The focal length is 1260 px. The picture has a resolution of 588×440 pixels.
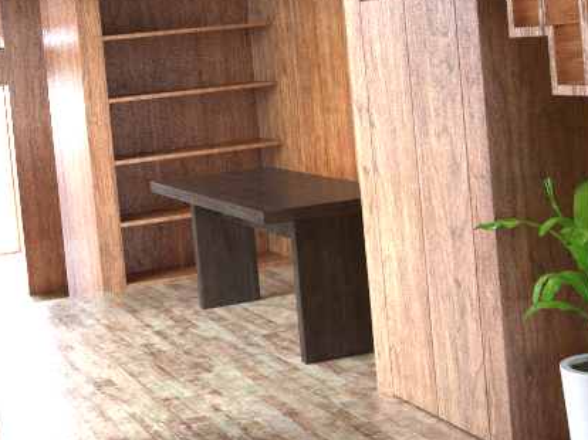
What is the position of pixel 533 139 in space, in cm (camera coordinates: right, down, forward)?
(79, -27, 422)

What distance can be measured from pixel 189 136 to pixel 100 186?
2.78ft

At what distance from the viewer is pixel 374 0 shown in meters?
4.74

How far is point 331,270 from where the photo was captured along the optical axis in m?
5.63

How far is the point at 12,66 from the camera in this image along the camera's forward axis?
970 cm

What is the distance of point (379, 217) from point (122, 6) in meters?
3.49

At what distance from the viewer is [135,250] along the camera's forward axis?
8.06m

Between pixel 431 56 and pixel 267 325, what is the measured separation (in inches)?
93.6

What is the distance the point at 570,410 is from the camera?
3.94 metres

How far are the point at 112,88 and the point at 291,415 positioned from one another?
139 inches

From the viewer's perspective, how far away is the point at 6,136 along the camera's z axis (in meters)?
11.9

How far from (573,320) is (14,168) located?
21.0ft

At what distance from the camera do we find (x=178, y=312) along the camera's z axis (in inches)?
271

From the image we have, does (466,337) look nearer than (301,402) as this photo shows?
Yes

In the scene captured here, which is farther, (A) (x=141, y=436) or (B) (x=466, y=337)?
(A) (x=141, y=436)

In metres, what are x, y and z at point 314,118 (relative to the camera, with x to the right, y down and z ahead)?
(0.12, -0.60, 7.47)

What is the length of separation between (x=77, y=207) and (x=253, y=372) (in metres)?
2.76

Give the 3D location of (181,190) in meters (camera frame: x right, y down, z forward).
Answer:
(-0.57, -0.15, 6.39)

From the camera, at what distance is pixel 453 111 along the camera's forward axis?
433 centimetres

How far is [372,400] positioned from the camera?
5.04 metres
